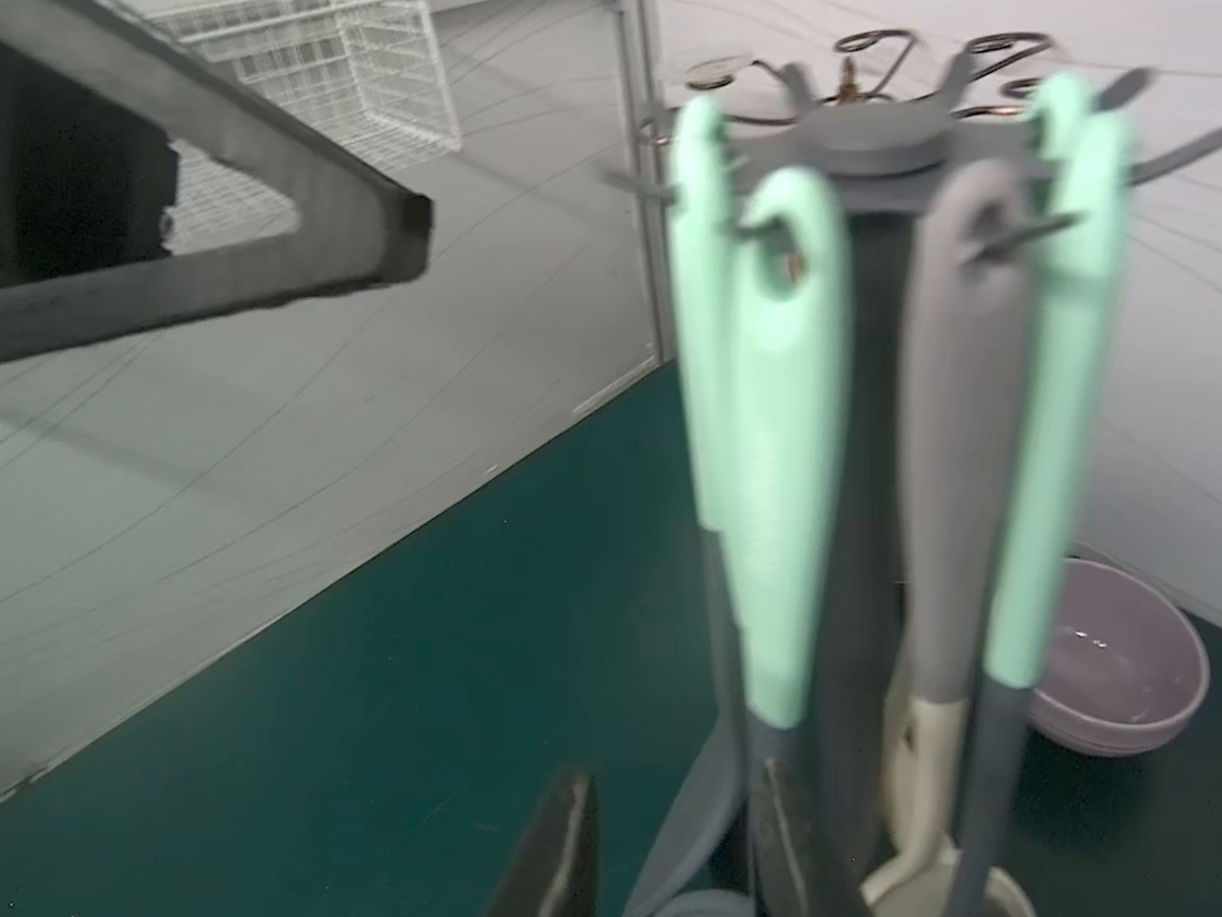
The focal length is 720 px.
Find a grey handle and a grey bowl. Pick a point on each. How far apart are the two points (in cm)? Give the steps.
Grey handle: at (966, 293), depth ≈ 10.1 cm
Grey bowl: at (1124, 679), depth ≈ 47.0 cm
Offset across the image ≈ 31.7 cm
Depth offset = 47.0 − 10.1 = 36.9 cm
Total distance = √(offset across the image² + depth offset²) = √(31.7² + 36.9²) = 48.6 cm
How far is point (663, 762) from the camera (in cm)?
47.5
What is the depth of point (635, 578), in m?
0.602
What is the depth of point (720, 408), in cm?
13.0
